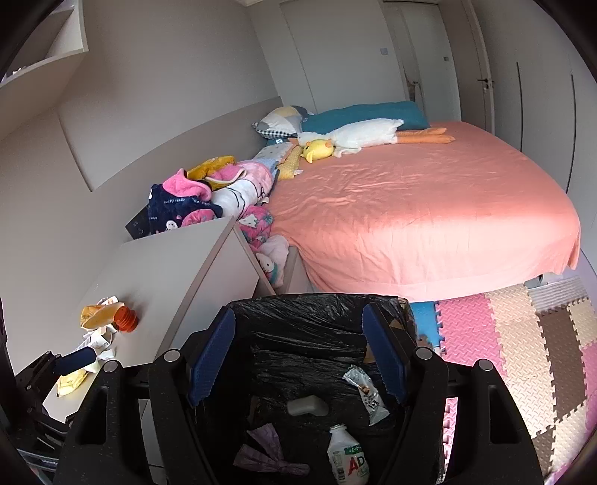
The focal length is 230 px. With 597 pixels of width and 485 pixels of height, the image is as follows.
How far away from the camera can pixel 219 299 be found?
403 millimetres

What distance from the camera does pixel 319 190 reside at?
3.482 ft

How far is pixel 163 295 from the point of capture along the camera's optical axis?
1.096 feet

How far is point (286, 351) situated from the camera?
45.1 centimetres

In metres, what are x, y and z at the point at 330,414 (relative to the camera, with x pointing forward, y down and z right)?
(0.366, 0.323, 0.064)

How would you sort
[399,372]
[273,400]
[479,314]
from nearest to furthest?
[399,372] < [273,400] < [479,314]

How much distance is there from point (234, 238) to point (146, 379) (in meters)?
0.422

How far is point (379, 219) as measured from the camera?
78.8cm

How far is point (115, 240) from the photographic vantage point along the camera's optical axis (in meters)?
0.591

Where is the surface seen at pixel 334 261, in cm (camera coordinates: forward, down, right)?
(86.2, 4.0, 13.6)

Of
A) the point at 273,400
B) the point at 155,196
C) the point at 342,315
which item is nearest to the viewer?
the point at 342,315

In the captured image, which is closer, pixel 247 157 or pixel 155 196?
pixel 155 196

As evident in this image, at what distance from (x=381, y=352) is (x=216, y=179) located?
0.914 meters

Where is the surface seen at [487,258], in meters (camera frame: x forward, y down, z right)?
(0.689, 0.031, 0.760)

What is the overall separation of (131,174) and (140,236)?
0.239m

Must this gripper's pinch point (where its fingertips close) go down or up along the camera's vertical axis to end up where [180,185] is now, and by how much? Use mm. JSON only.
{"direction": "up", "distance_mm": 251}

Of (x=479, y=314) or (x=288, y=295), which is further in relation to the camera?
(x=479, y=314)

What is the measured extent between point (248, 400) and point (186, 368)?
437 millimetres

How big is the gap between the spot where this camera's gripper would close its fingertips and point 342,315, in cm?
24.0

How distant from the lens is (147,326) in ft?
0.940

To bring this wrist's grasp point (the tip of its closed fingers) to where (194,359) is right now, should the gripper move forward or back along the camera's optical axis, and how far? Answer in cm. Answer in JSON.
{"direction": "back", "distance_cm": 5.7}

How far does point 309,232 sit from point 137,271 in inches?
23.51

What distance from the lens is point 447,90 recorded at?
2.498 meters

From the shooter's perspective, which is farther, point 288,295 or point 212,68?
point 212,68

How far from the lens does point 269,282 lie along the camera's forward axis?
606mm

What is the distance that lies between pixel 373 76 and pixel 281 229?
2510 millimetres

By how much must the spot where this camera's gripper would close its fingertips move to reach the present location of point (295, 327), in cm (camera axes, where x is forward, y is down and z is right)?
(26.0, 9.9, -0.7)
